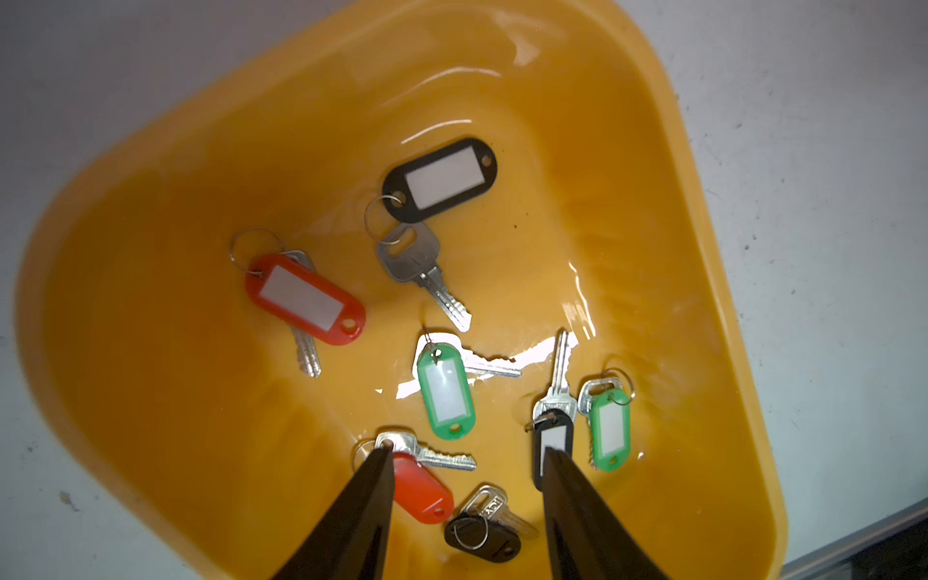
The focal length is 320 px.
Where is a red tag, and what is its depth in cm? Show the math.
Pixel: (288, 291)
Edges: (290, 324), (319, 276)
Size in the image = √((319 − 290)² + (324 − 276)²) = 56 px
True size ≈ 2.2 cm
Depth = focal length × true size / size in the image = 320 × 2.2 / 56 = 12.6 cm
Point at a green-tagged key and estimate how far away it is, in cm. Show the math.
Pixel: (440, 365)
Edges: (423, 396), (468, 384)
Size in the image = √((468 − 423)² + (396 − 384)²) = 47 px
True size ≈ 2.2 cm
Depth = focal length × true size / size in the image = 320 × 2.2 / 47 = 15.0 cm
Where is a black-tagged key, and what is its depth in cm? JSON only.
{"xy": [478, 536], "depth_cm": 17.5}
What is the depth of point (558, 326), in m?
0.159
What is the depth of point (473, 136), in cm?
13.2
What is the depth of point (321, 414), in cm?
14.7
